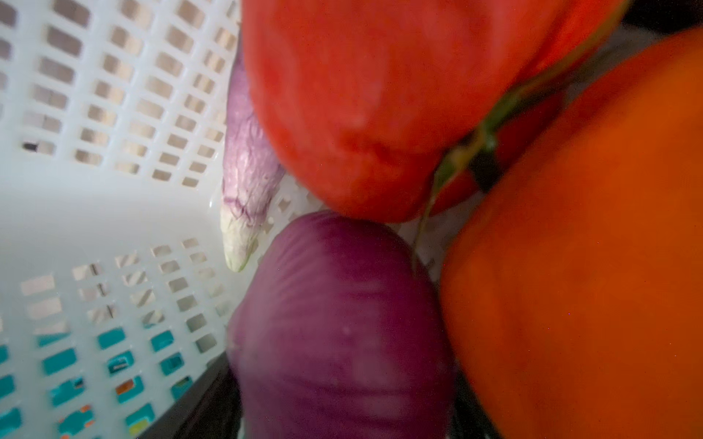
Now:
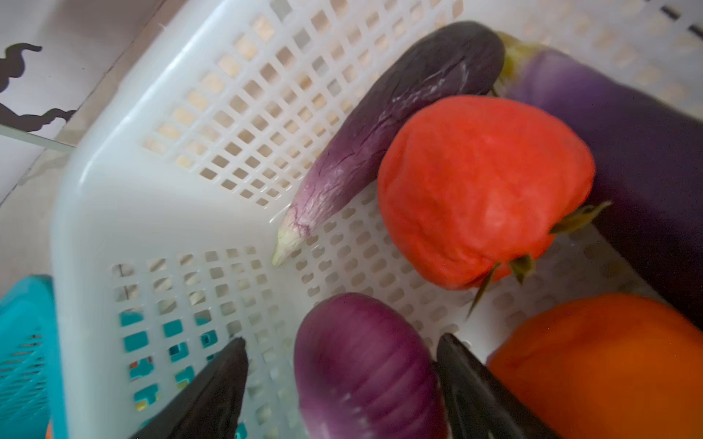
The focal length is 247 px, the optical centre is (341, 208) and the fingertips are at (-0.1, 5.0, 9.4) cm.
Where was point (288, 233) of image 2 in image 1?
[220, 213]
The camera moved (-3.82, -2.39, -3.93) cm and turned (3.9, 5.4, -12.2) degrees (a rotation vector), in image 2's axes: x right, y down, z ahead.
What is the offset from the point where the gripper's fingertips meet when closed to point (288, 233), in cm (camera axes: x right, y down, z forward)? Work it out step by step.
Match in image 1: (220, 213)
Lens distortion: small
With the camera's turn undone = (220, 213) rotated by (-3.9, -5.4, 12.2) degrees = (190, 201)
Shift in x = 190 - 288 = -98 px
Pixels from centre = 190 - 341 = -151 px
Depth = (focal length × move right - pixels from centre × move ahead) / shift = (247 × (-3.82) - (-151) × (-3.93)) / (-98) = (-943.54 - 593.43) / (-98) = -1536.97 / (-98) = 15.7 cm
Right of the camera = (x - centre x) × depth / focal length = (288 - 341) × 15.7 / 247 = -3.4 cm
Down from the camera = (y - centre y) × depth / focal length = (233 - 208) × 15.7 / 247 = 1.6 cm
Offset = (right, down, depth) - fingertips = (-3.4, 1.6, 15.7) - (-0.1, 5.0, 9.4) = (-3.3, -3.4, 6.3) cm
Would closing now pinch that exact spot? no
